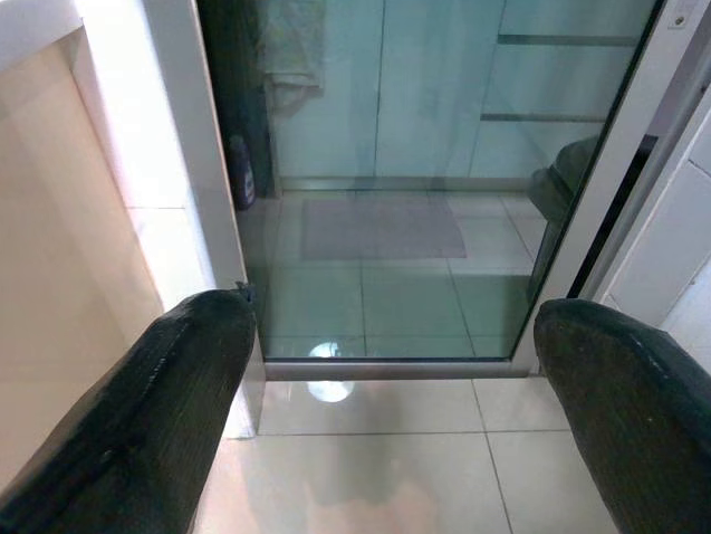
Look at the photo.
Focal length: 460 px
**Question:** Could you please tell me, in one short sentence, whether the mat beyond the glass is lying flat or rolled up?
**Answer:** The mat is lying flat on the floor.

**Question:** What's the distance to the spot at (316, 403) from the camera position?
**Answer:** Approx. 94.1 cm.

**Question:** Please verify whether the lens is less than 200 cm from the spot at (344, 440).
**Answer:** Yes.

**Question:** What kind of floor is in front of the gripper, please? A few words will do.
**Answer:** Shiny, pale tiled floor

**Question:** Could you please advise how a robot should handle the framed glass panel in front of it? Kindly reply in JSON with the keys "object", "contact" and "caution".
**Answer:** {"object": "framed glass panel", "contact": "push gently on the metal frame rather than the glass", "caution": "move slowly and avoid striking the glass, as it could crack"}

